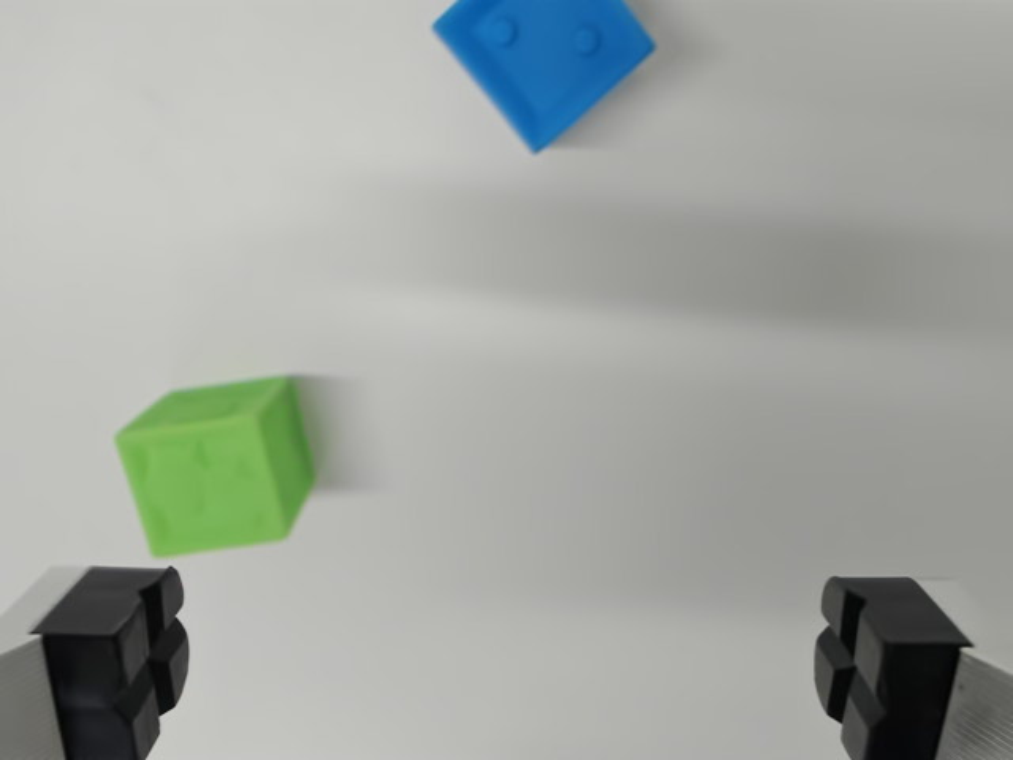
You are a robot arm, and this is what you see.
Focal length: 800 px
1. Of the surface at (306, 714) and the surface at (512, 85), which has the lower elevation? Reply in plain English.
The surface at (306, 714) is lower.
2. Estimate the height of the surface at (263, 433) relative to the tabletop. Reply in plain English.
Its height is 0.049 metres.
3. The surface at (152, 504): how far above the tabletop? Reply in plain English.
It's 0.054 metres up.
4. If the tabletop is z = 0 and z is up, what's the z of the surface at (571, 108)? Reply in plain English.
Its height is 0.047 metres.
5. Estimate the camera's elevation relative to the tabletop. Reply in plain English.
The camera is at 0.341 metres.
